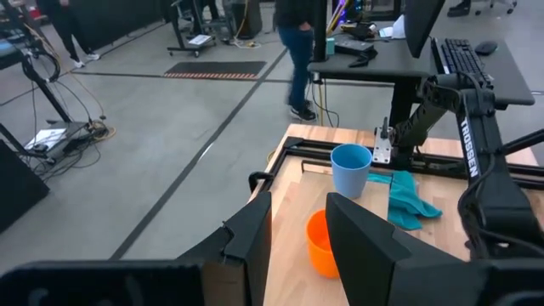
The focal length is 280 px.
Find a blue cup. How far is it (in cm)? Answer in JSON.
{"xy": [350, 154], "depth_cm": 57.6}
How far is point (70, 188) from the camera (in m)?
2.300
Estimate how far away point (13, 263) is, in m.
1.797
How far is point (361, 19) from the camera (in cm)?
139.2
